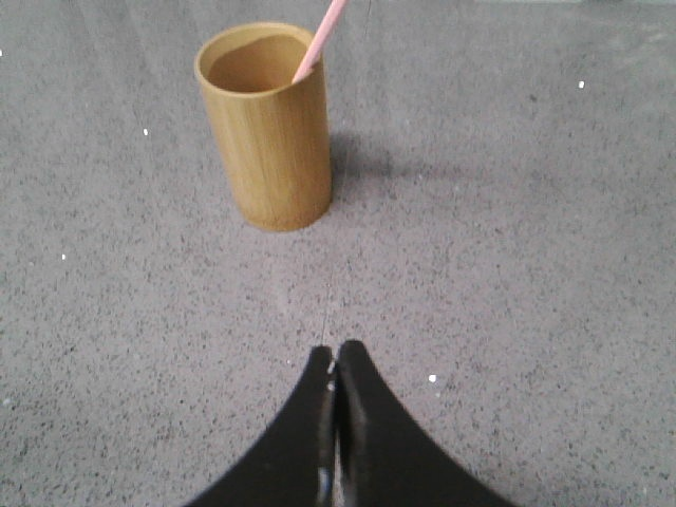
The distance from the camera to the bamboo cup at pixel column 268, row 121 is 0.312 meters.
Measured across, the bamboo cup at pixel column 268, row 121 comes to 0.075 meters.
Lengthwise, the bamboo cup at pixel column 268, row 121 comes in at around 0.147 meters.
